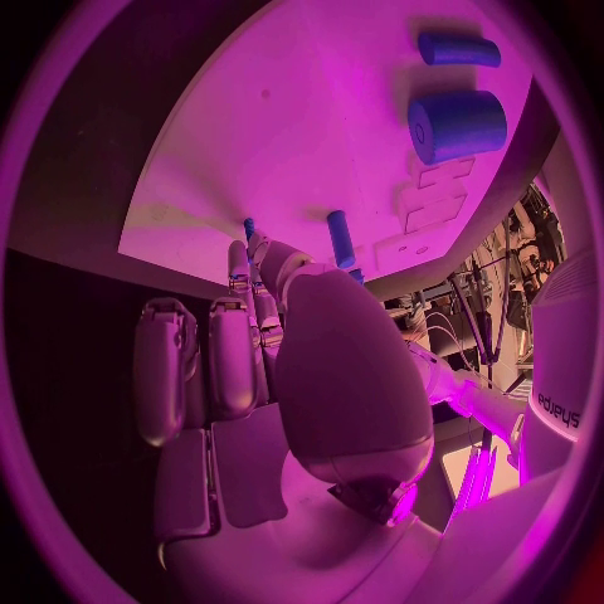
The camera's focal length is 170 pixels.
How much distance separates the camera from the slim dark-blue peg @ x=248, y=227? A rough figure will do. Use a full sentence. -> The distance between the camera and the slim dark-blue peg @ x=248, y=227 comes out to 13 cm.
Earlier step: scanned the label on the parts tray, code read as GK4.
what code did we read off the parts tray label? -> The tray label code was GK4.
Estimate depth: the spot at x=403, y=149. A rough figure will do. Use a full sentence. -> The spot at x=403, y=149 appears at a camera distance of 9 cm.
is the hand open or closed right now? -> It's partly closed, with the thumb and a finger brought together around a small blue piece.
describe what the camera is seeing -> A multi-fingered robot hand is reaching to the edge of a pale table with several blue cylinders on it, with cluttered equipment off to the right.
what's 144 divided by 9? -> 144 divided by 9 is 16.
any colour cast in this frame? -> Yes, there's a strong magenta-purple tint over most of the image.
